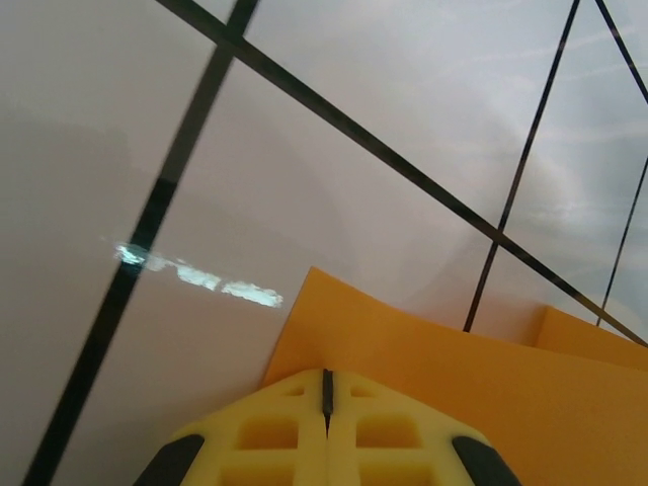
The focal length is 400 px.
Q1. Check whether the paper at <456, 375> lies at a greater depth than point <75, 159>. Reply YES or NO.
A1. YES

